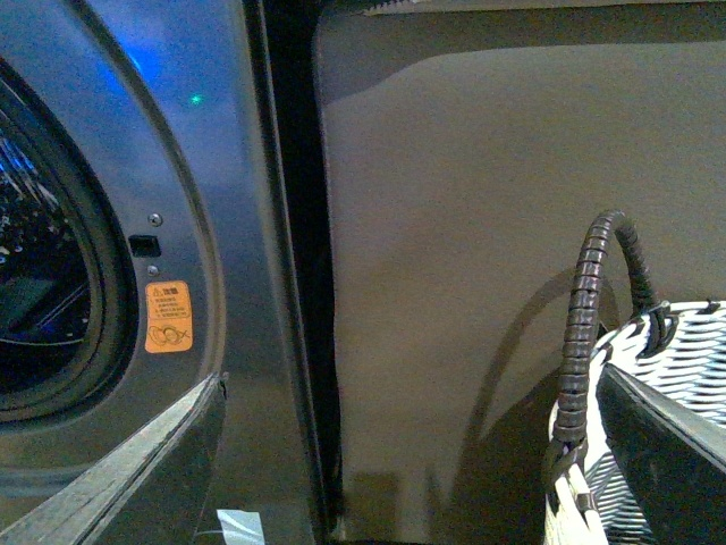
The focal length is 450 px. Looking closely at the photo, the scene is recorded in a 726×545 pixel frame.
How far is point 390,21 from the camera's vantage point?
0.234m

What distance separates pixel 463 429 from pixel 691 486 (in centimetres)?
29.8

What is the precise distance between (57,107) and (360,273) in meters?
0.203

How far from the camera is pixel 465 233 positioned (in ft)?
0.932

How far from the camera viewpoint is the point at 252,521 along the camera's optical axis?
40.7cm

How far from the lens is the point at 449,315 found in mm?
314

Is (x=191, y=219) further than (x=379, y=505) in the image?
No

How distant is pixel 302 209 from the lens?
299 millimetres

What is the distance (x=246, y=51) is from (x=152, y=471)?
0.218m

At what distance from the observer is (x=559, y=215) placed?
0.895 ft

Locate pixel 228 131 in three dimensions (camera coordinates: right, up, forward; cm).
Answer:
(-7.5, 8.1, 25.0)

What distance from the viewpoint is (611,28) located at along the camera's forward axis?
0.743ft

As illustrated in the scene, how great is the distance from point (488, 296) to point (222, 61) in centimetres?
21.2

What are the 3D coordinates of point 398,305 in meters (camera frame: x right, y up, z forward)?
(0.025, -0.020, 0.316)

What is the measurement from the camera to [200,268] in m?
0.292

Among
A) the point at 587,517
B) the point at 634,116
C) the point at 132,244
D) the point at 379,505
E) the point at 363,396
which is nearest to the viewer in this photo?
the point at 587,517

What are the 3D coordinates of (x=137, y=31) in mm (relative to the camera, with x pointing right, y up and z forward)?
(-115, 126, 229)

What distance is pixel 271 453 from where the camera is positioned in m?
0.366

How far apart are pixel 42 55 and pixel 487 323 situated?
30.7 cm

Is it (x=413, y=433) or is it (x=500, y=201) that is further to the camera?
(x=413, y=433)

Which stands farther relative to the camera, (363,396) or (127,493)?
(363,396)

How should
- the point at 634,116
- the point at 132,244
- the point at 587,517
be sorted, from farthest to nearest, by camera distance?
the point at 132,244
the point at 634,116
the point at 587,517

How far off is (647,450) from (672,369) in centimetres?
25.4
